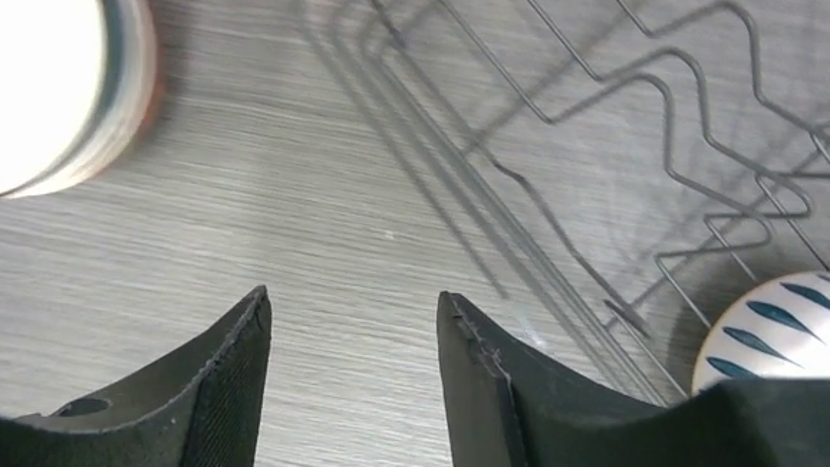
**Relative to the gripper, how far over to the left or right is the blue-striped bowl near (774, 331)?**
6.9 inches to the right

